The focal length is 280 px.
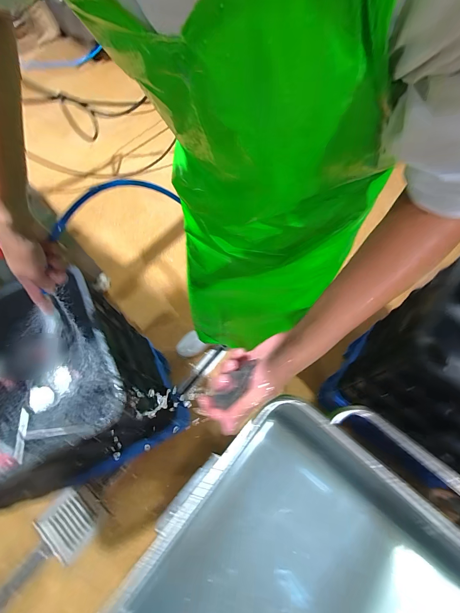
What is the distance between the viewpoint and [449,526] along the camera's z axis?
410 mm

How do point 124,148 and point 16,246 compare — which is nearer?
point 16,246

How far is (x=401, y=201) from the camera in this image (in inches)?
12.17

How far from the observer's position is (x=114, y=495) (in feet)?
3.291

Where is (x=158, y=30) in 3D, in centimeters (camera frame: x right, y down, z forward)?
(-4.2, -16.4, 16.4)

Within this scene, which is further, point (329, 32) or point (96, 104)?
point (96, 104)

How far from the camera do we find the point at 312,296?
68.8cm

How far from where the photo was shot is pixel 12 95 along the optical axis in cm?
33.1

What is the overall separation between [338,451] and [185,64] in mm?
930

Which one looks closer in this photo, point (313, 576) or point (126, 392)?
point (126, 392)

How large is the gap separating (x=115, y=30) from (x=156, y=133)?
1971 millimetres

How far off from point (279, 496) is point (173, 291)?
0.964 meters

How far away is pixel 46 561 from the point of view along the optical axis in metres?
0.918

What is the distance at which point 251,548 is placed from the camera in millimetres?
721

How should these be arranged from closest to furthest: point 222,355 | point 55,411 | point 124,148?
point 55,411, point 222,355, point 124,148

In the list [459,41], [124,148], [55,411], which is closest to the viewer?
[459,41]

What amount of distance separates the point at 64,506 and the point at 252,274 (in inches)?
42.62

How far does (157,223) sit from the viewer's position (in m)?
1.513

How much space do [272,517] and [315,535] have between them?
0.403 ft

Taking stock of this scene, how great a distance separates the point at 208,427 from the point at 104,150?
1738 mm

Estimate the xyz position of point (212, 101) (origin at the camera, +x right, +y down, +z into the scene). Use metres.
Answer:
(-0.013, -0.153, 0.204)

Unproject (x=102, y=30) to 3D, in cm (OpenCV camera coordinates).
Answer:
(-9.5, -20.5, 20.5)

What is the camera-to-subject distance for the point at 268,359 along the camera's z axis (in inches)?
12.49
